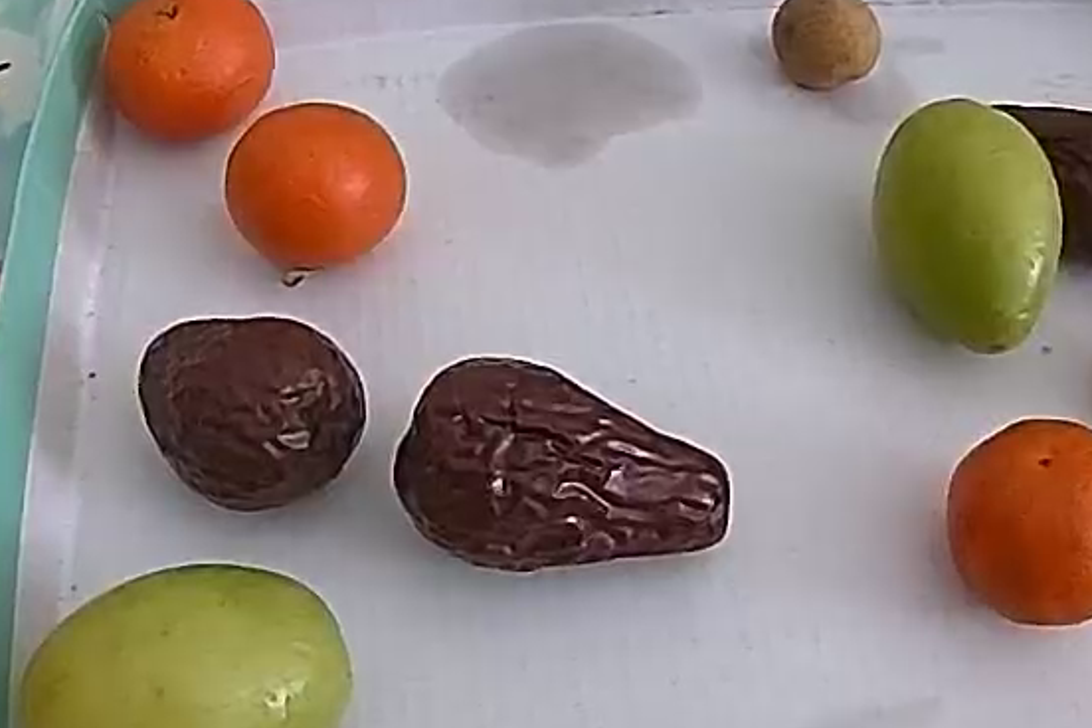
[request] If the green fruit at pixel x=202, y=683 shifted slightly left in the frame, would the horizontal distance between the green fruit at pixel x=202, y=683 and the dark brown fruit at pixel x=521, y=467 shrink?
[reply] no
[request] If the image were flipped left-to-right, on which side of the green fruit at pixel x=202, y=683 would the dark brown fruit at pixel x=521, y=467 be, left or right?
[reply] left
